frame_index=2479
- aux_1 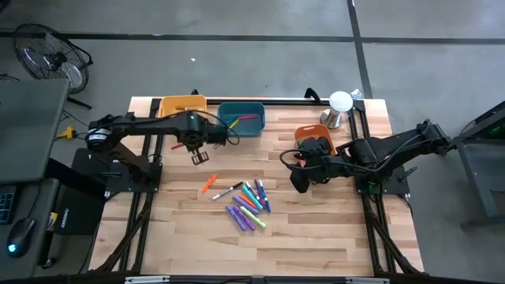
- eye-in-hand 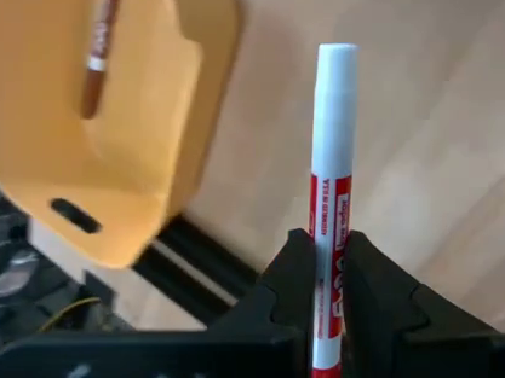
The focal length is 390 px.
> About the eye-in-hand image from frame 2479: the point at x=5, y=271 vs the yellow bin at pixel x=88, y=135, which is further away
The point at x=5, y=271.
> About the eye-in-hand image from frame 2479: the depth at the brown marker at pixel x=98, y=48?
Roughly 30.0 cm.
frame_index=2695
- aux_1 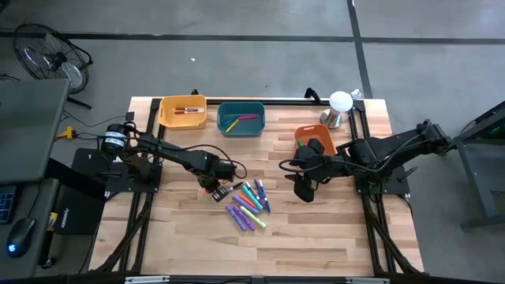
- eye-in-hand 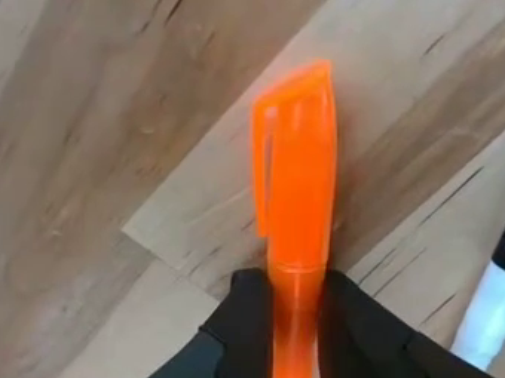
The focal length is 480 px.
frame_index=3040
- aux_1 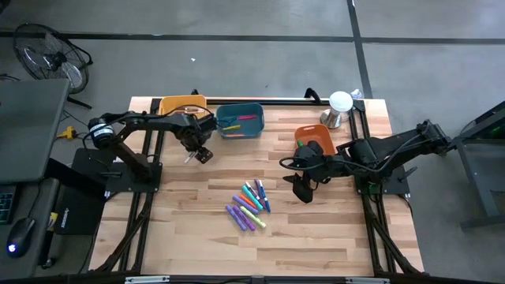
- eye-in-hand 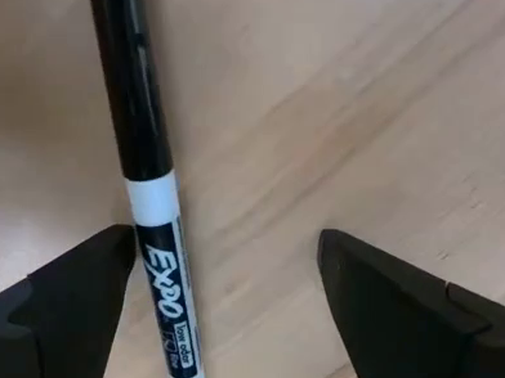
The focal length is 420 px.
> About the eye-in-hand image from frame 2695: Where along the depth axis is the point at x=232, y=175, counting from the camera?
Roughly 7.6 cm.
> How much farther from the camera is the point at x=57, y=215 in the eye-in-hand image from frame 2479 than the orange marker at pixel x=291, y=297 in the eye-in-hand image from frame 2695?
22.6 cm.
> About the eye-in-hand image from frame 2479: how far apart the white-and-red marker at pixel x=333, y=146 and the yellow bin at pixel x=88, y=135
Roughly 29.8 cm.
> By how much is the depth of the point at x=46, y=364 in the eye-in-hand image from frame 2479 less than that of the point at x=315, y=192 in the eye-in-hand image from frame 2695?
4.1 cm.
